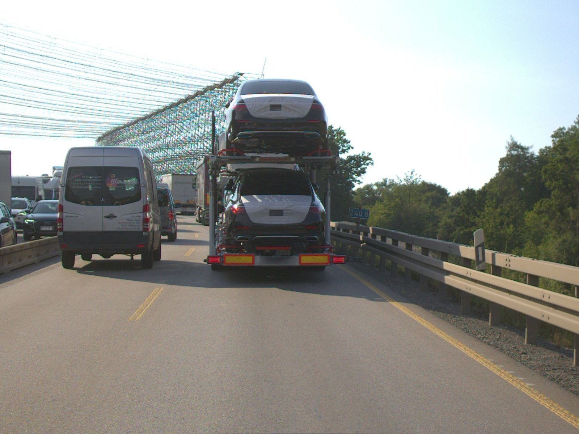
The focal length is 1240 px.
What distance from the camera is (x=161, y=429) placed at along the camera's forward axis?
8.37 m

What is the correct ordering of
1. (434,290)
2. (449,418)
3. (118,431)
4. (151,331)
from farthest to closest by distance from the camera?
(434,290)
(151,331)
(449,418)
(118,431)

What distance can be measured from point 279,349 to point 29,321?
4.02m

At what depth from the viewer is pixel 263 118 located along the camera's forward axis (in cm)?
2160

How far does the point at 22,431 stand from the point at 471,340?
6.90m

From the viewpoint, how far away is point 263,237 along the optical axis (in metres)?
22.1

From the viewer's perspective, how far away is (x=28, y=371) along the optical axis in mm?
11041

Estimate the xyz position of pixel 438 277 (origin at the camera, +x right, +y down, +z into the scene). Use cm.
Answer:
(263, 107, 2186)

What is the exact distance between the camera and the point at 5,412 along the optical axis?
29.3 feet

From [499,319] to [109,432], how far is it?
857 cm

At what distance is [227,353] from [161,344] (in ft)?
3.46

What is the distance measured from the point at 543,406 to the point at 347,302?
9592mm

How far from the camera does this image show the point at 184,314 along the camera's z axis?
16524 mm

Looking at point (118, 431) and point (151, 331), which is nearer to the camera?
point (118, 431)

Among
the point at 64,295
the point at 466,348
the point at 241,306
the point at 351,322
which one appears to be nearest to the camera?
the point at 466,348

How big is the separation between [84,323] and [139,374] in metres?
4.45

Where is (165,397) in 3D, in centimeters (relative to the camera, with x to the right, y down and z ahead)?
(-96, 140, 967)

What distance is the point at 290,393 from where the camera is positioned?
9869mm

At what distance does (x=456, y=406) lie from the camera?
929cm

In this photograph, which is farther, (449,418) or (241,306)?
(241,306)

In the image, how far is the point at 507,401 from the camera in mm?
9557

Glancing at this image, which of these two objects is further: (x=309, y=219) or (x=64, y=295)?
(x=309, y=219)

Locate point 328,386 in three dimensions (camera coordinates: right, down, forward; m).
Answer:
(0.32, 1.41, 10.35)
